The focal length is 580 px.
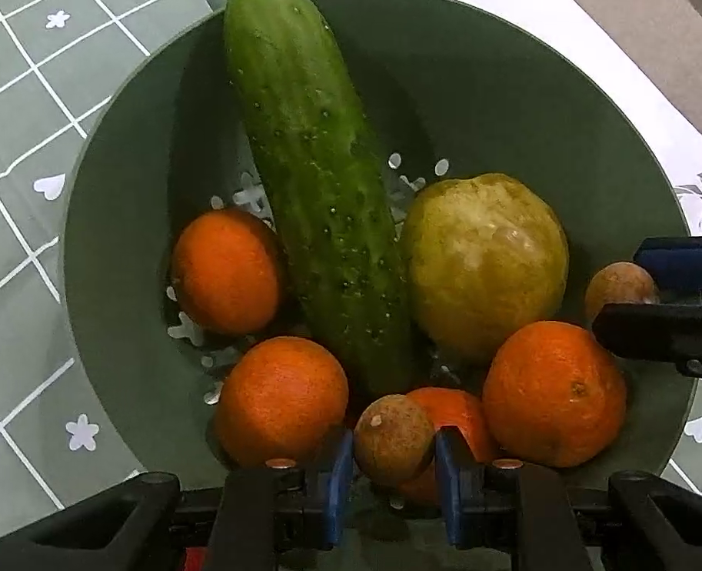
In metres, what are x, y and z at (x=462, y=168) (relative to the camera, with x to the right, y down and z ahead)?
(0.048, -0.051, 0.242)

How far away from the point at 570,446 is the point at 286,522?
3.69 inches

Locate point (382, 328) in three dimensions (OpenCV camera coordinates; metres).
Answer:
(0.010, 0.014, 0.186)

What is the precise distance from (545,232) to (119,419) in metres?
0.145

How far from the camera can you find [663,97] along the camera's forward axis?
1.053 ft

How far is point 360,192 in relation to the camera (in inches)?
6.76

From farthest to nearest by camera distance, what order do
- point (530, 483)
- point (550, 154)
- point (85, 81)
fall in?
point (85, 81) → point (550, 154) → point (530, 483)

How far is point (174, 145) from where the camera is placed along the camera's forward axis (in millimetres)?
185

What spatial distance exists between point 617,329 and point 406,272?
7.3 centimetres

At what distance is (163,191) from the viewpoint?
18.8cm

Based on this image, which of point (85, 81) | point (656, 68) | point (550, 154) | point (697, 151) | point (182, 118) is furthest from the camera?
point (656, 68)

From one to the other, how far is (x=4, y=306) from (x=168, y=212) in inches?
3.22

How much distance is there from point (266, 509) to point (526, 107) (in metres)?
0.180

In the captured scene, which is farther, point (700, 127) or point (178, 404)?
point (700, 127)

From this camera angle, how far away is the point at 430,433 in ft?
0.491

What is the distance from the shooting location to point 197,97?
183 millimetres

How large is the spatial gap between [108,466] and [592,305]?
17.6 centimetres

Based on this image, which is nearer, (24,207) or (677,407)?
(677,407)

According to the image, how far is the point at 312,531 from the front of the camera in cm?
10.0

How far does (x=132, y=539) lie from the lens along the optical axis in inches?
2.89

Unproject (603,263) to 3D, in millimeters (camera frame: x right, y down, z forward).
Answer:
(96, -9, 204)

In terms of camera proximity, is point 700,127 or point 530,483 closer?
point 530,483

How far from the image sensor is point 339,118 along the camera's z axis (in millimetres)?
166
